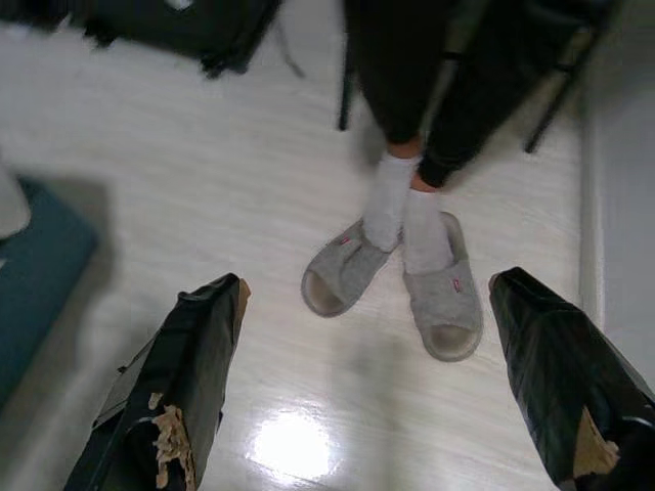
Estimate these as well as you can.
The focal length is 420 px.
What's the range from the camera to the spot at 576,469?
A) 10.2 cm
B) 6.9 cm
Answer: B)
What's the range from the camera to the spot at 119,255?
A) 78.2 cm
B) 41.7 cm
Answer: A)
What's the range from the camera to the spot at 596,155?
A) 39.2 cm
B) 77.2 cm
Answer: B)
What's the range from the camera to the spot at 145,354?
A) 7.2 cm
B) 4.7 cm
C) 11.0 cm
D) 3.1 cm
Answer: A)
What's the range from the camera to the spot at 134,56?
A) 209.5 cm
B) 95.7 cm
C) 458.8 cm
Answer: B)
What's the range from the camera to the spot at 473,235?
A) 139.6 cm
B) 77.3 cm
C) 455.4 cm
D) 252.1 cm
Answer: B)
